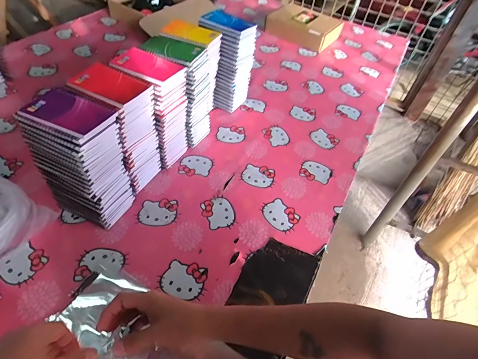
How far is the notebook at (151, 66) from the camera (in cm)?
62.5
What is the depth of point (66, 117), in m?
0.50
